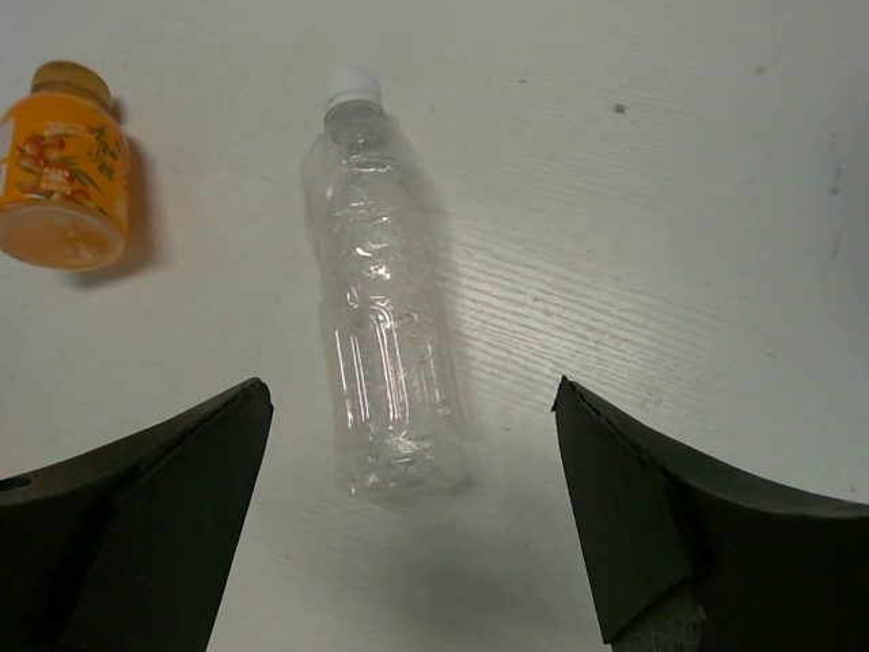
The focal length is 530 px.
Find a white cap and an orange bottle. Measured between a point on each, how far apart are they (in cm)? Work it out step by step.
White cap: at (350, 84), depth ≈ 28.4 cm
Orange bottle: at (64, 152), depth ≈ 26.8 cm
Difference in the image plane ≈ 15.0 cm
Depth difference = 28.4 − 26.8 = 1.6 cm
Total distance = √(difference in the image plane² + depth difference²) = √(15.0² + 1.6²) = 15.1 cm
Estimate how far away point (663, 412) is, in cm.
25.9
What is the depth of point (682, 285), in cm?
26.7
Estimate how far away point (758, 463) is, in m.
0.25
